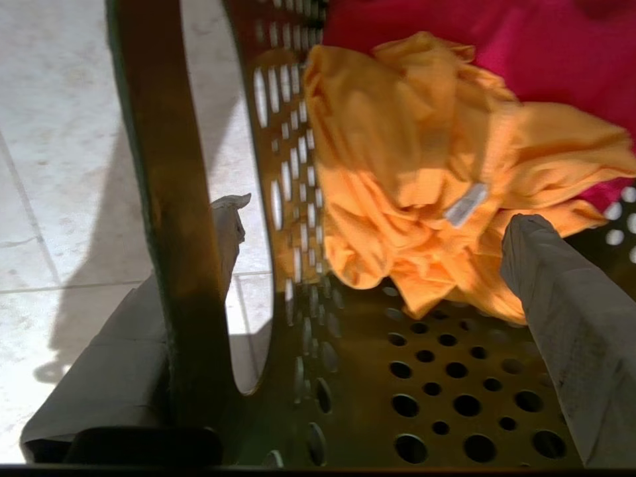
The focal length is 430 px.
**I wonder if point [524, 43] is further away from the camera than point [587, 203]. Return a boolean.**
false

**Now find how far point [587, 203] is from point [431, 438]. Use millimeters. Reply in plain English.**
Looks like 189 mm.

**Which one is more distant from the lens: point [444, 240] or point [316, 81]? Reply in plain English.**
point [444, 240]

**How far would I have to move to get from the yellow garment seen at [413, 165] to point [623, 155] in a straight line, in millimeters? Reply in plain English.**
Somewhere around 124 mm.

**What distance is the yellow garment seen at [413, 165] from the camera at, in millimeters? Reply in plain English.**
I'd estimate 248 mm.

